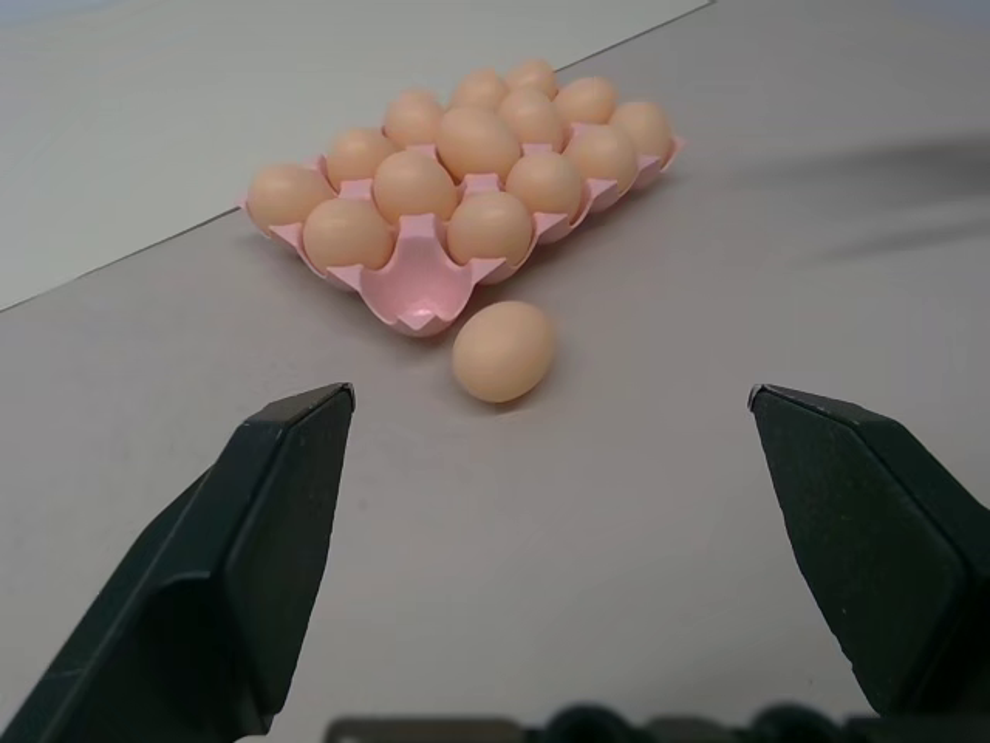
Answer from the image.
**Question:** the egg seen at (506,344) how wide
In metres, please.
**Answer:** 0.045 m

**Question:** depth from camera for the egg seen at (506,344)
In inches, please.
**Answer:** 9.2 in

